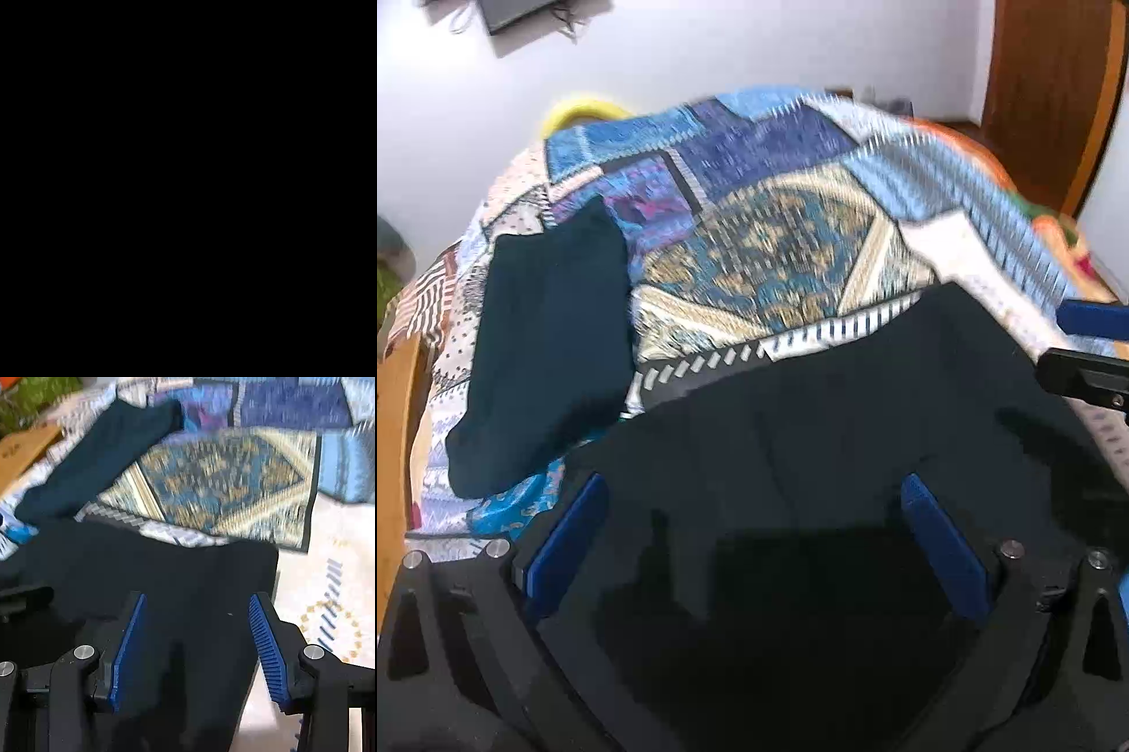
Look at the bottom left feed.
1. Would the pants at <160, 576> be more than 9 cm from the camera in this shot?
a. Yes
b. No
a
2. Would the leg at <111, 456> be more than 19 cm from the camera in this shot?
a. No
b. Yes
b
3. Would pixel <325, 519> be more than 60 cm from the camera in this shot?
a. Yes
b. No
b
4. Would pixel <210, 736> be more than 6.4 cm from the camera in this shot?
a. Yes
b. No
a
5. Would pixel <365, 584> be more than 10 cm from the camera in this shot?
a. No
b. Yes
b
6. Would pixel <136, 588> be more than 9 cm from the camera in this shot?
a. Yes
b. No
a
